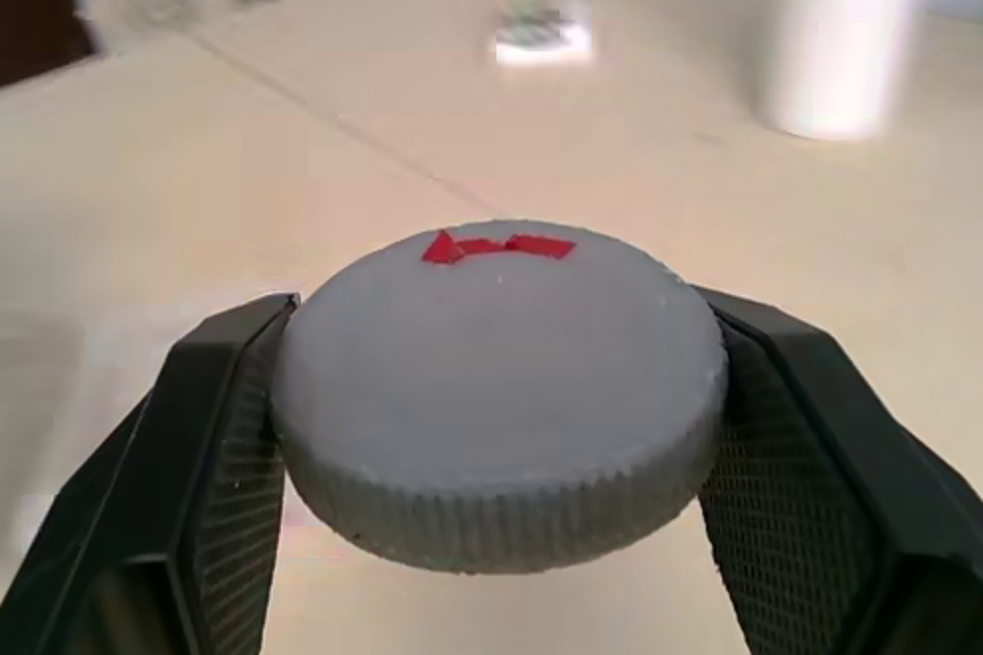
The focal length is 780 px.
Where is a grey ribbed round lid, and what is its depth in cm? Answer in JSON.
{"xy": [497, 406], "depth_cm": 7.5}
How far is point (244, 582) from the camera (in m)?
0.071
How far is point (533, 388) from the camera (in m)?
0.076
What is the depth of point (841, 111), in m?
0.448
